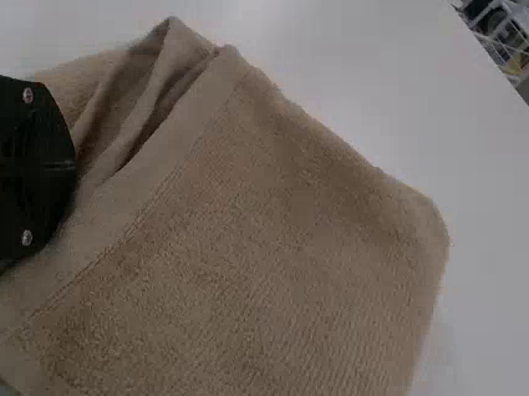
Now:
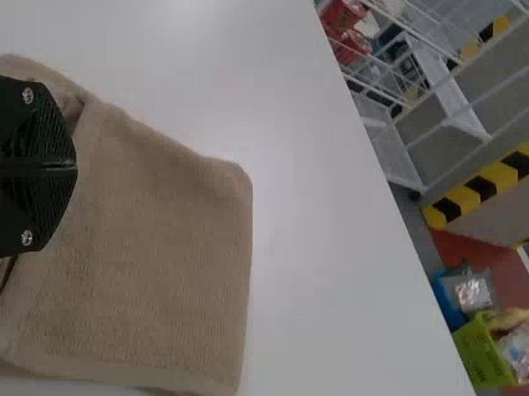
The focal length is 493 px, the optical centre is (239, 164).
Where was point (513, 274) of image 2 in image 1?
out of view
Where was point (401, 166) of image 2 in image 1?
hidden
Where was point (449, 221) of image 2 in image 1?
out of view
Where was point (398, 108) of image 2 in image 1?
hidden
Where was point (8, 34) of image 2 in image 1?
[84, 46]
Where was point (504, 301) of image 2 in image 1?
out of view
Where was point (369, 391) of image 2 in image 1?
out of view
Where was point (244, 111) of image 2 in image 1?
[385, 106]
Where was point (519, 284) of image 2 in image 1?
out of view
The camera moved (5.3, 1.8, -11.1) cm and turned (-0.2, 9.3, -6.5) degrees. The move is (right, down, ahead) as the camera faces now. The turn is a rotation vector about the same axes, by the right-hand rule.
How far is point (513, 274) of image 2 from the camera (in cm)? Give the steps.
In image 1: out of view, so can't triangulate
Depth by eye ~ 258.2 cm
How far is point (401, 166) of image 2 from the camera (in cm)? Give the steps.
In image 1: hidden, so can't triangulate
Depth by eye ~ 234.9 cm
